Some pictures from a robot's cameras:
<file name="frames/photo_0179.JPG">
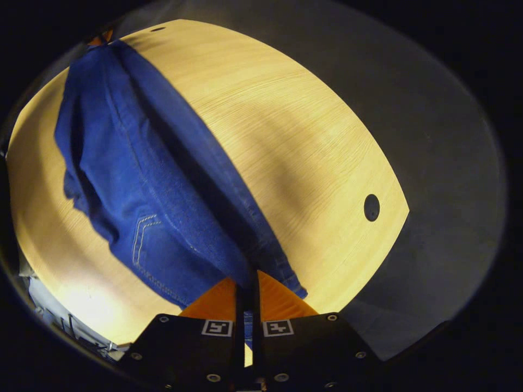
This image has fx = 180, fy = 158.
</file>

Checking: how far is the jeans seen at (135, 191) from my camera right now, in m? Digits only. 0.146
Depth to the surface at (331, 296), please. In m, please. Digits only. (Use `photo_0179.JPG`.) 0.221
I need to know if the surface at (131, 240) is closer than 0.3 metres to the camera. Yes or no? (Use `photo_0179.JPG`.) yes
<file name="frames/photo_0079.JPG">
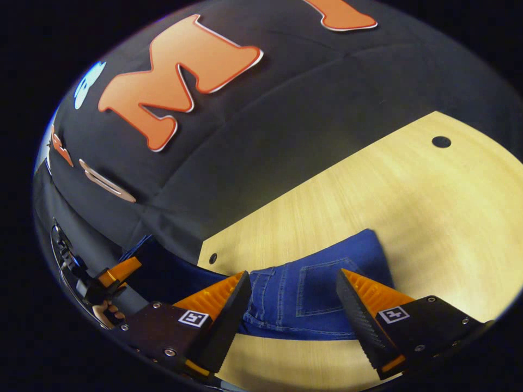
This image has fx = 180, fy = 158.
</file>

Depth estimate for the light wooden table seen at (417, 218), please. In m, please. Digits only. 0.211
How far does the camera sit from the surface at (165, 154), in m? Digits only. 0.409
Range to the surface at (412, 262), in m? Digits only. 0.174
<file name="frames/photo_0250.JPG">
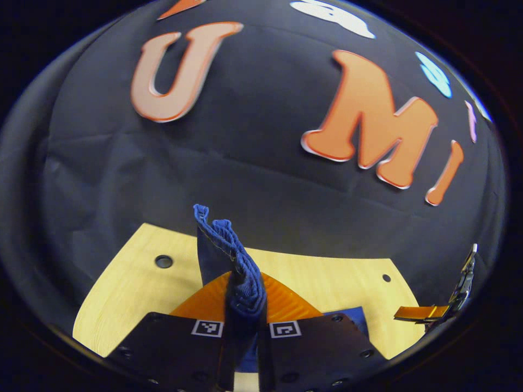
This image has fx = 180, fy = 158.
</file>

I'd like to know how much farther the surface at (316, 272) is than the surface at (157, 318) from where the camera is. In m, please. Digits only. 0.492
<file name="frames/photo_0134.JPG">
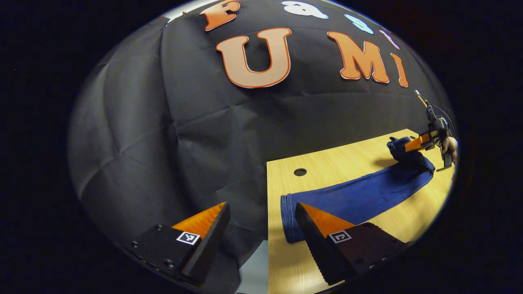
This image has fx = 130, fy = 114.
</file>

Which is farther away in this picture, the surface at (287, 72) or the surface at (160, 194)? surface at (287, 72)
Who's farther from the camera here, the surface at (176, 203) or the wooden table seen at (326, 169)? wooden table seen at (326, 169)
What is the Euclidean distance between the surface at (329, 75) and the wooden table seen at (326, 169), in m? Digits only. 0.448
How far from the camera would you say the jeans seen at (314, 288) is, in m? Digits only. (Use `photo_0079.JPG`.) 0.228
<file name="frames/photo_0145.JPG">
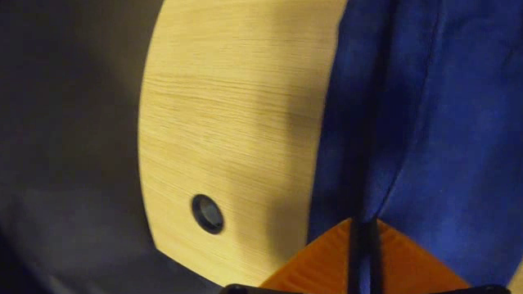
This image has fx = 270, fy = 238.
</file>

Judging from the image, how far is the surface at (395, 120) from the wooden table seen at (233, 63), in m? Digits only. 0.178
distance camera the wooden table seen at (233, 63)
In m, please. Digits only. 0.261
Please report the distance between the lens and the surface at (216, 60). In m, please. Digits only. 0.275
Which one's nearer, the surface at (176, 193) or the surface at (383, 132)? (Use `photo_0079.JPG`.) surface at (383, 132)
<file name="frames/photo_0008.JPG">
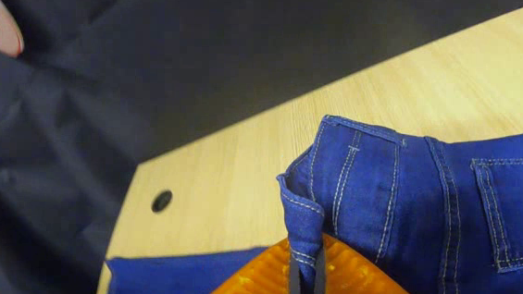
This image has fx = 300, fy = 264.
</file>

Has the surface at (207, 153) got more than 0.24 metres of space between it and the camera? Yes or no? yes
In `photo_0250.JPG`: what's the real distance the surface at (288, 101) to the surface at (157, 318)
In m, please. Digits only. 0.400
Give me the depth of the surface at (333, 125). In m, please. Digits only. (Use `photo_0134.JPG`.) 0.538
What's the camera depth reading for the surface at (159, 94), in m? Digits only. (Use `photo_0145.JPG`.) 0.342
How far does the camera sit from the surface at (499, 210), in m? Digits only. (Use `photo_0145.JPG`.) 0.126
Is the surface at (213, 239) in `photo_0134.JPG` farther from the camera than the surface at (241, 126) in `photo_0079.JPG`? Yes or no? no
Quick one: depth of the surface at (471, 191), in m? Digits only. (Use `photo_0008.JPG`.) 0.184
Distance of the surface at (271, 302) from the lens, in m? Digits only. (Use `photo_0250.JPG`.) 0.090
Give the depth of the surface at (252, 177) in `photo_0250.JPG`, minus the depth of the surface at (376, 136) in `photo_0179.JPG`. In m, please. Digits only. 0.130
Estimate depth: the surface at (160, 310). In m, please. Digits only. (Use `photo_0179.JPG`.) 0.148
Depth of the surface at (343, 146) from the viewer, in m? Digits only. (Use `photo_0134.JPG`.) 0.607
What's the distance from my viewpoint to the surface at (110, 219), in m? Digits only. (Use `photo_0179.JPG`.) 0.143
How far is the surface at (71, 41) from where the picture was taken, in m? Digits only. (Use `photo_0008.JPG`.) 0.374
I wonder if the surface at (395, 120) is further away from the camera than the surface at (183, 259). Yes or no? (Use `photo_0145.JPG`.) no
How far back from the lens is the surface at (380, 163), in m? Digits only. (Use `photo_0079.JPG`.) 0.354
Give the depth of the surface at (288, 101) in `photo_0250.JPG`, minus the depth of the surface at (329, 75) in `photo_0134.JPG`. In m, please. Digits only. -0.088
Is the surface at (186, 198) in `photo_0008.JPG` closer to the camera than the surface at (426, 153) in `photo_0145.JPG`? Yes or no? no
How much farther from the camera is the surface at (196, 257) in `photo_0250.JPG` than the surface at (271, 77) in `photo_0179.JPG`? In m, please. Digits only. 0.261
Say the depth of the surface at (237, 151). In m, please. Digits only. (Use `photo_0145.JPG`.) 0.269
